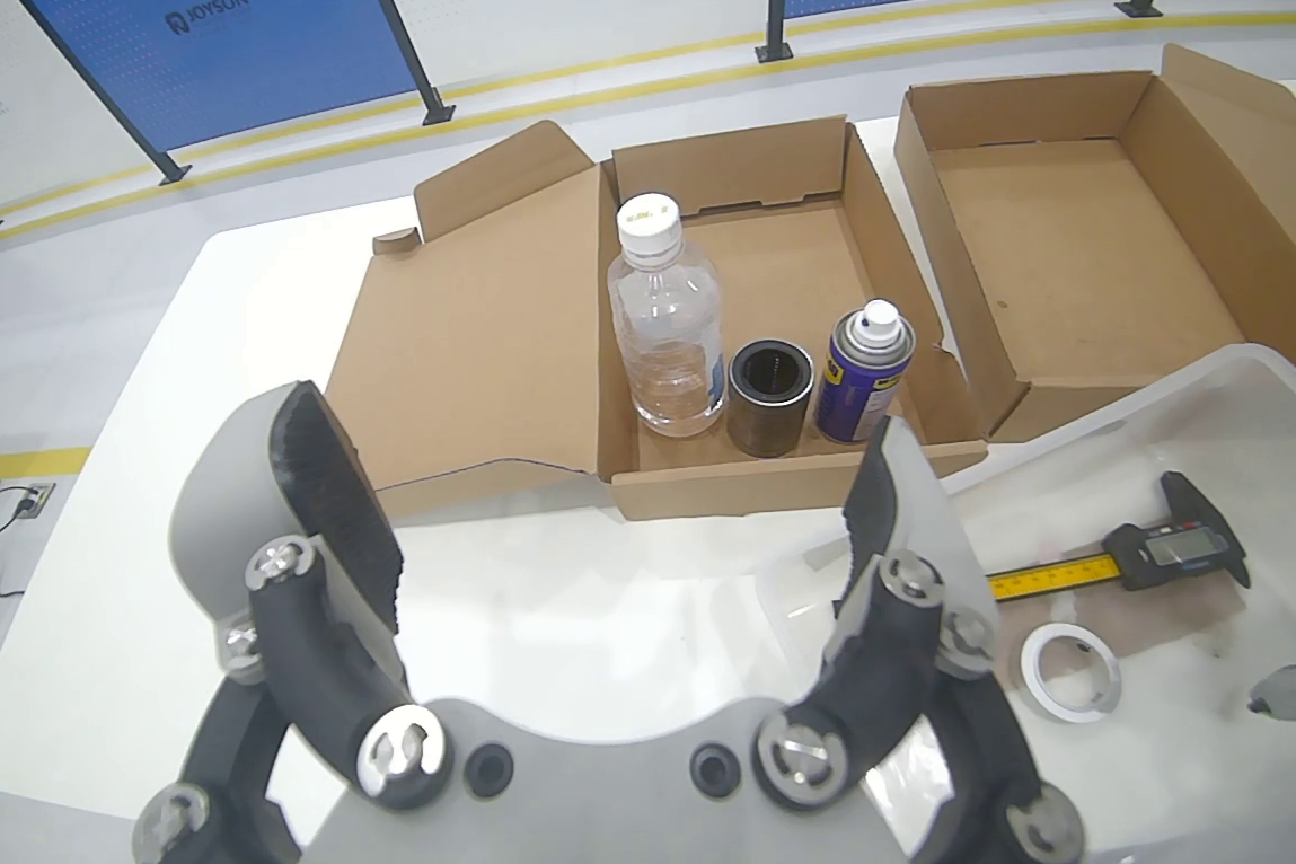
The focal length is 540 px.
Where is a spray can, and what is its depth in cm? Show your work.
Location: (870, 346)
Opposite edges: (827, 355), (896, 387)
Apparent size = √((896 − 827)² + (387 − 355)²) = 76 px
True size ≈ 4.2 cm
Depth = focal length × true size / apparent size = 540 × 4.2 / 76 = 29.8 cm
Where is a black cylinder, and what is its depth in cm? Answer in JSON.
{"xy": [770, 379], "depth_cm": 34.2}
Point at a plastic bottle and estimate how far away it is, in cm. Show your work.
Location: (664, 292)
Opposite edges: (614, 323), (720, 306)
Apparent size = √((720 − 614)² + (323 − 306)²) = 107 px
True size ≈ 6.1 cm
Depth = focal length × true size / apparent size = 540 × 6.1 / 107 = 30.8 cm
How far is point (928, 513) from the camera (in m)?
0.095
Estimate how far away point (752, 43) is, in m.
2.209
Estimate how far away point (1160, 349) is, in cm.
35.6
